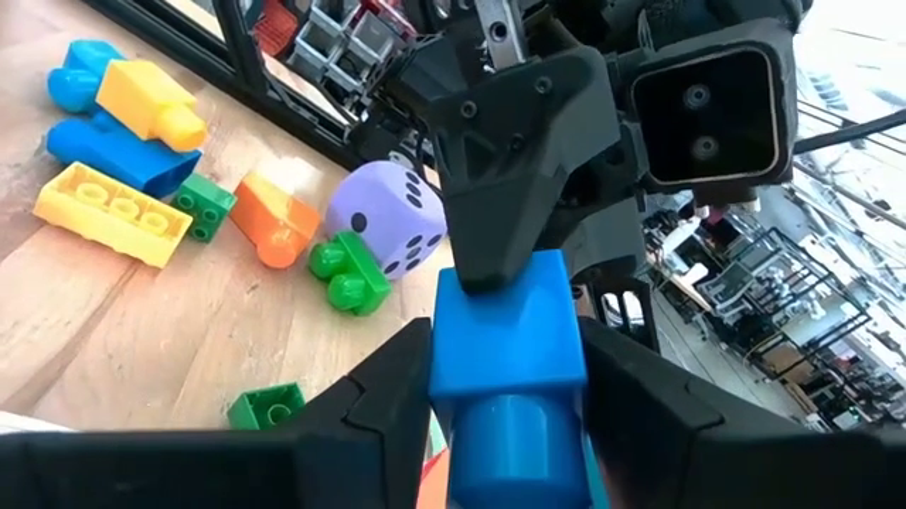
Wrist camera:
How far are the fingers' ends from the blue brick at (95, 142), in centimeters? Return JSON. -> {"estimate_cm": 26.9}
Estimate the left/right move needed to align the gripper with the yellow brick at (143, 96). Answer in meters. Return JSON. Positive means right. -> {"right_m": -0.196}
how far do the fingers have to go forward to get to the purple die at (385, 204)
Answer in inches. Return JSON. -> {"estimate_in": 10.1}
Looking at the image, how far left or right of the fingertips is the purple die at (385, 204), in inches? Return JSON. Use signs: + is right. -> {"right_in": -2.6}
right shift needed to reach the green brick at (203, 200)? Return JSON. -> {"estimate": false}
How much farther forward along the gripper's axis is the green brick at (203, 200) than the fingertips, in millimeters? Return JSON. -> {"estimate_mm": 184}
